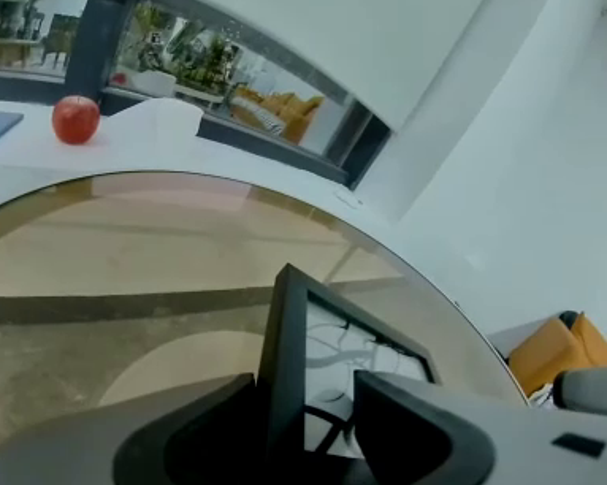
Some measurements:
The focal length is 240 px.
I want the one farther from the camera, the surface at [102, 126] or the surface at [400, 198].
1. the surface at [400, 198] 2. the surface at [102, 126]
1. the surface at [400, 198]
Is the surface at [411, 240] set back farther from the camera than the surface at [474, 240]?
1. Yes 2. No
2. No
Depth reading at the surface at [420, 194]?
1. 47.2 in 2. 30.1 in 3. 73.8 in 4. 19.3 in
2. 30.1 in
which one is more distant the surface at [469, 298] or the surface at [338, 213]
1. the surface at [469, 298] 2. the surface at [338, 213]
1. the surface at [469, 298]
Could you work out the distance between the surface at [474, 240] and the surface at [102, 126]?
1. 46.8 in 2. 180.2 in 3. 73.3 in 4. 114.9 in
3. 73.3 in
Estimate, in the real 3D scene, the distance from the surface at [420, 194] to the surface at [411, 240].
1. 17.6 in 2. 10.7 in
2. 10.7 in
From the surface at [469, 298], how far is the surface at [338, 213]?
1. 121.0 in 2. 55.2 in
2. 55.2 in
